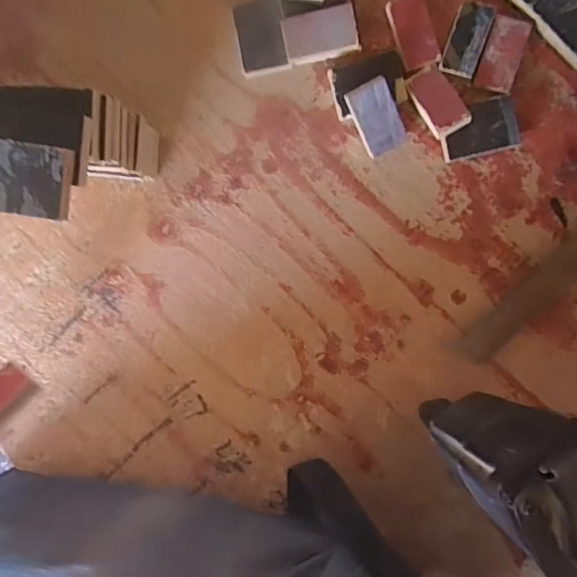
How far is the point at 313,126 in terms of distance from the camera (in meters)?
0.476

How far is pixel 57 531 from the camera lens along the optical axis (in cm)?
49.7

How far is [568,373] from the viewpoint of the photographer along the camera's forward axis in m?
0.514

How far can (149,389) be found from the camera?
1.717 feet

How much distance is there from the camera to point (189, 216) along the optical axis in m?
0.493

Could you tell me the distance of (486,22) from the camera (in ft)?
1.468

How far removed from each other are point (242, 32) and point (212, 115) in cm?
8.0

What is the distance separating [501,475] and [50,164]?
1.079ft

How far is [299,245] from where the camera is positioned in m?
0.496

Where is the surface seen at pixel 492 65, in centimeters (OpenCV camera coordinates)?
(18.2, -20.2, 45.3)

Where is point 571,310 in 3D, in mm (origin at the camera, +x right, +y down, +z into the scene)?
(269, 19, 504)

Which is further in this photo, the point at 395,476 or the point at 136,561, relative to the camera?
the point at 395,476

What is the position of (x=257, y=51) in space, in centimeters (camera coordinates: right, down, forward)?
(-3.0, -22.3, 45.3)

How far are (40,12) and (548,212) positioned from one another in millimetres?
532

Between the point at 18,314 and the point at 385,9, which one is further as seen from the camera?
the point at 18,314

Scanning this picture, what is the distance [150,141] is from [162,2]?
0.132 meters

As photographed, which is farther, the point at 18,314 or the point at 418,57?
the point at 18,314

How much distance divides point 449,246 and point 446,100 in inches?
5.37

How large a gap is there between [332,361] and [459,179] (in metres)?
0.216

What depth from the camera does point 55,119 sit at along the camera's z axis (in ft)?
1.075

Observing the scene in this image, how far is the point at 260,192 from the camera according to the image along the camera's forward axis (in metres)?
0.489
